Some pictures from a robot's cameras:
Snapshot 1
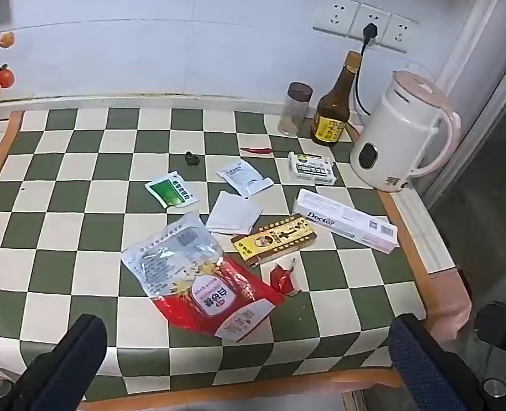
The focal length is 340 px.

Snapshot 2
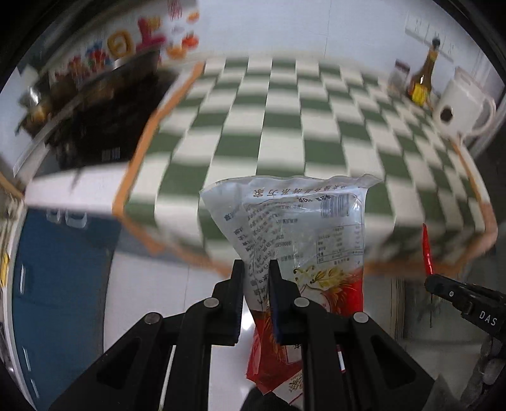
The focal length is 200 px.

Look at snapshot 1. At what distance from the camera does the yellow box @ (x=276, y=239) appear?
55.4 cm
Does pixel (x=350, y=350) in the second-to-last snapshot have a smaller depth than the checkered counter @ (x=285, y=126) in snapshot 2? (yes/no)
no
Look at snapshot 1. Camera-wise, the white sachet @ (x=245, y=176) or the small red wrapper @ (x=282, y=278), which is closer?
the small red wrapper
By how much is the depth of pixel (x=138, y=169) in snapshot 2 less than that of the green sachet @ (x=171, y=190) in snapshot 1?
30.3 cm
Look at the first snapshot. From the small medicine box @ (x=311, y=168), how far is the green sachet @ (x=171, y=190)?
29.2 cm
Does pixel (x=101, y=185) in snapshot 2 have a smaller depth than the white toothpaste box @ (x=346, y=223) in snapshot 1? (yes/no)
yes
